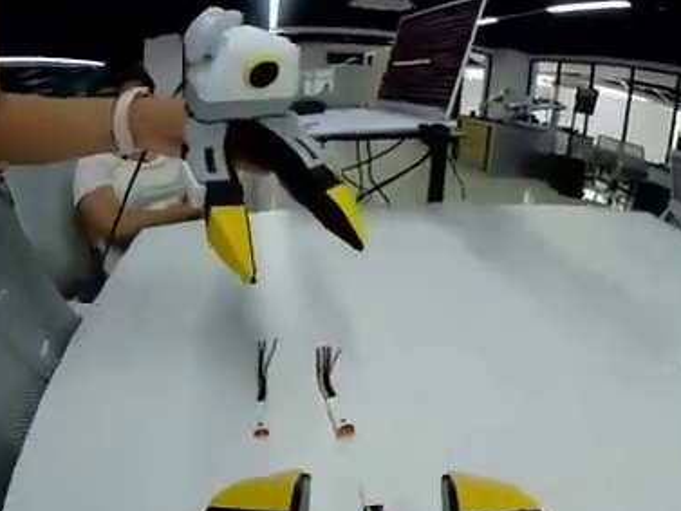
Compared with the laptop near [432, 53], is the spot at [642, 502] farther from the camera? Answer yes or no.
No
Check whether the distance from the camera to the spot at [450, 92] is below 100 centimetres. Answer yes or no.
Yes
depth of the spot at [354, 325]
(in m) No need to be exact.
Looks like 0.33 metres.
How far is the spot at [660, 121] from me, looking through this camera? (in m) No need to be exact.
I'd estimate 3.77 metres.
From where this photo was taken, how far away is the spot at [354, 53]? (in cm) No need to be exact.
The spot at [354, 53] sits about 540 centimetres away.
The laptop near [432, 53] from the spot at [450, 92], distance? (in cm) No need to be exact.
Around 14 centimetres, point to point.
